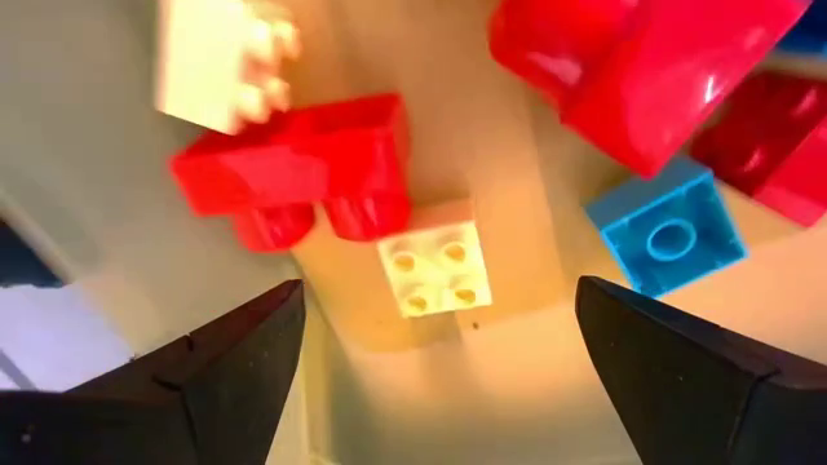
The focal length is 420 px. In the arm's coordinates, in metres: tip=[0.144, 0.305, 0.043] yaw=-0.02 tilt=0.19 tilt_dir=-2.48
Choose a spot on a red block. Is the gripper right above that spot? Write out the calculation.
Red block: pixel (300, 168)
Where the gripper would land: (458, 247)
Error right in the picture ≈ -0.044 m
Error up in the picture ≈ 0.029 m
Picture right, in the arm's axes = (cos(yaw), sin(yaw)) = (cos(-0.02), sin(-0.02)) = (1.000, -0.020)
Picture up, in the arm's axes = (-sin(yaw), cos(yaw)) = (0.020, 1.000)
Move = error right × picture right + error up × picture up = -0.044 × (1.000, -0.020) + 0.029 × (0.020, 1.000) = (-0.043, 0.030) m
New position = tip + move = (0.144, 0.305) + (-0.043, 0.030) = (0.101, 0.335) m
Length of the move = √((-0.043)² + 0.030²) = 0.052 m
Lined up (within 0.02 m)? 0.052 ≥ 0.02, so no
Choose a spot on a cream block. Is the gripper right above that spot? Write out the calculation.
Cream block: pixel (434, 269)
Where the gripper would land: (458, 247)
Error right in the picture ≈ -0.008 m
Error up in the picture ≈ -0.009 m
Picture right, in the arm's axes = (cos(yaw), sin(yaw)) = (cos(-0.02), sin(-0.02)) = (1.000, -0.020)
Picture up, in the arm's axes = (-sin(yaw), cos(yaw)) = (0.020, 1.000)
Move = error right × picture right + error up × picture up = -0.008 × (1.000, -0.020) + (-0.009) × (0.020, 1.000) = (-0.008, -0.009) m
New position = tip + move = (0.144, 0.305) + (-0.008, -0.009) = (0.136, 0.296) m
Length of the move = √((-0.008)² + (-0.009)²) = 0.012 m
Lined up (within 0.02 m)? 0.012 < 0.02, so yes
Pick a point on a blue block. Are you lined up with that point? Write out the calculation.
Blue block: pixel (667, 233)
Where the gripper would land: (458, 247)
Error right in the picture ≈ 0.062 m
Error up in the picture ≈ 0.009 m
Picture right, in the arm's axes = (cos(yaw), sin(yaw)) = (cos(-0.02), sin(-0.02)) = (1.000, -0.020)
Picture up, in the arm's axes = (-sin(yaw), cos(yaw)) = (0.020, 1.000)
Move = error right × picture right + error up × picture up = 0.062 × (1.000, -0.020) + 0.009 × (0.020, 1.000) = (0.062, 0.008) m
New position = tip + move = (0.144, 0.305) + (0.062, 0.008) = (0.206, 0.313) m
Length of the move = √(0.062² + 0.008²) = 0.063 m
Lined up (within 0.02 m)? 0.063 ≥ 0.02, so no
